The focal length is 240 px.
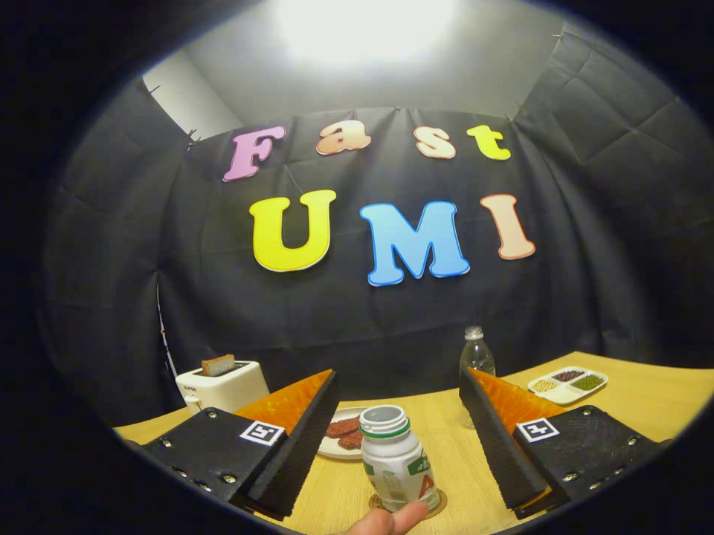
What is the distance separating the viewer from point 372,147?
35.54 inches

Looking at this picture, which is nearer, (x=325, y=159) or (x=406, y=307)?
(x=406, y=307)

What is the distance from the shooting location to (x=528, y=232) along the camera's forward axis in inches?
29.10

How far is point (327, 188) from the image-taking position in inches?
33.85

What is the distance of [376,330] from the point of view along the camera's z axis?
0.719 m

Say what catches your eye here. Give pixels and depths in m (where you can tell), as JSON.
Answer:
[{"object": "pale wood-grain tabletop", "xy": [663, 405]}, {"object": "thin round coaster", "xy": [438, 505]}, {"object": "small white plastic bottle", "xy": [398, 464]}, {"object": "clear capped water bottle", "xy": [476, 353]}, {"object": "white plate", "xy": [332, 447], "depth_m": 0.295}, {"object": "white toaster", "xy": [223, 386], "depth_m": 0.332}]

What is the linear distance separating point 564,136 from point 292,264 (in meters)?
1.248

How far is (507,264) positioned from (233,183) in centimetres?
113.2

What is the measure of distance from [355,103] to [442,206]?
0.810 metres

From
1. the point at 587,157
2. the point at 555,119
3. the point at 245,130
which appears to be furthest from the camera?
the point at 245,130

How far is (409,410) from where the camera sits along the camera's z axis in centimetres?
42.0

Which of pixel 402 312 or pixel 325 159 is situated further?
pixel 325 159

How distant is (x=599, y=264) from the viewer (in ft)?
1.792

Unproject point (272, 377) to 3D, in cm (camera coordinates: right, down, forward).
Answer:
(-29.3, 40.2, 68.9)

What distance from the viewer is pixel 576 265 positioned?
0.620 metres

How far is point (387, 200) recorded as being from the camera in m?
0.833

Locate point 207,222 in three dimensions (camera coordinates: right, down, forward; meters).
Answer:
(-0.601, -0.205, 0.823)

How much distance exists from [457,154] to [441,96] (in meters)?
0.447
